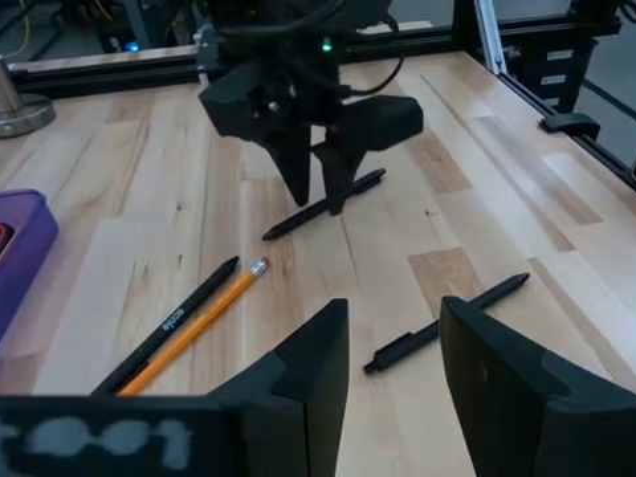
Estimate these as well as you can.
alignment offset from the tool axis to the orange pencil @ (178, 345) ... 13.0 cm to the left / 10.5 cm down
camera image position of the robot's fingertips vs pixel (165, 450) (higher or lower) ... Higher
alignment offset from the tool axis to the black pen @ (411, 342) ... 2.3 cm to the right / 9.9 cm down
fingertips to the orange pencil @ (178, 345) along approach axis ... 14.6 cm
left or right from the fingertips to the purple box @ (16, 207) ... Left
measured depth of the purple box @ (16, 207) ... 36.8 cm
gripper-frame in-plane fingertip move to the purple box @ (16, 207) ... 30.9 cm to the left / 4.1 cm down
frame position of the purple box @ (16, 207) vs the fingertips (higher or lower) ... Higher
